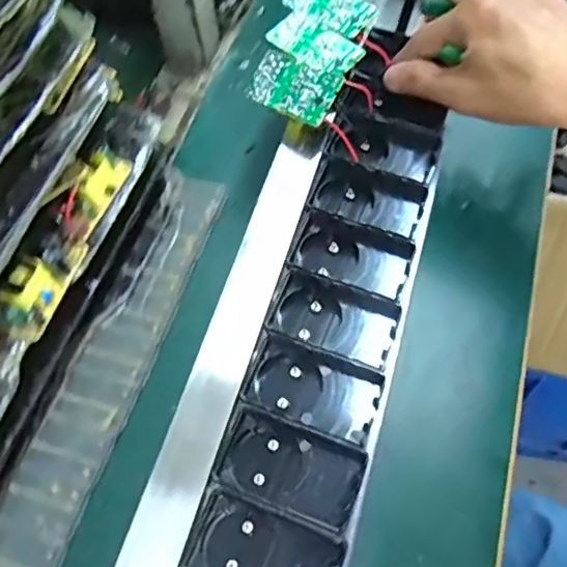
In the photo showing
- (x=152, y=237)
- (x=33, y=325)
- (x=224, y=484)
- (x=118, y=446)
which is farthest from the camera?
(x=152, y=237)

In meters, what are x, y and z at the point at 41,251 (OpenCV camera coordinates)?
(-0.140, -0.019, 0.353)

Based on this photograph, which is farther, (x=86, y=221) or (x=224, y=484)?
(x=86, y=221)

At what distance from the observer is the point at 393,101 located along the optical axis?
1.431ft

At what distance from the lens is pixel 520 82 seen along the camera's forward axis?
1.138 ft

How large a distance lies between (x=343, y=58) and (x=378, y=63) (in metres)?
0.029

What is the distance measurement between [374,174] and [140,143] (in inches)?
6.27

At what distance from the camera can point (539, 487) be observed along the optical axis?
41.26 inches

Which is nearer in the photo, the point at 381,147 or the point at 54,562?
the point at 54,562

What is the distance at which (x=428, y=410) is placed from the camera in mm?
389

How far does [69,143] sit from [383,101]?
0.733 feet

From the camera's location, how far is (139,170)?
0.405m

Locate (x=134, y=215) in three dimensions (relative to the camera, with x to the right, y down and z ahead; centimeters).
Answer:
(-10.2, -4.7, 41.6)

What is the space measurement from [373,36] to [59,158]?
240mm

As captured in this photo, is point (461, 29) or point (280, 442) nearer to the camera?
point (280, 442)

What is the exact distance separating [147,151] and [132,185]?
28mm

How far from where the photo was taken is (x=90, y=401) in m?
0.393

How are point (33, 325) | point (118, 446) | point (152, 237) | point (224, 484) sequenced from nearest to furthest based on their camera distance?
1. point (224, 484)
2. point (33, 325)
3. point (118, 446)
4. point (152, 237)

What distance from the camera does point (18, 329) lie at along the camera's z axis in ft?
1.139

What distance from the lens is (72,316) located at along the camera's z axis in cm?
38.7

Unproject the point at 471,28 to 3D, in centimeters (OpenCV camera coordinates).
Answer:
(11.3, -15.4, 36.2)

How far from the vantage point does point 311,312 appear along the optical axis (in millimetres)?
363

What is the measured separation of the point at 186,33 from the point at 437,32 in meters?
0.222
